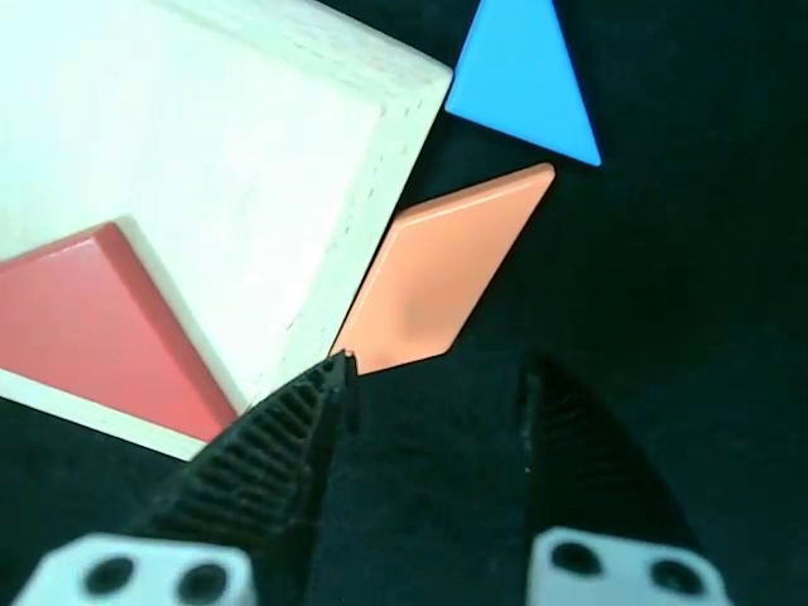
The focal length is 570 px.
What width must the gripper clear to close on the orange parallelogram located at (441, 270)? Measure in millimeters. Reply in plain English.
=> 26 mm, roughly.
Give me a length estimate for the orange parallelogram located at (441, 270). Measure in millimeters. Reply in plain English.
=> Estimated 56 mm.
What's the depth to the orange parallelogram located at (441, 270)? Measure in millimeters. Reply in plain English.
=> That's 132 mm.
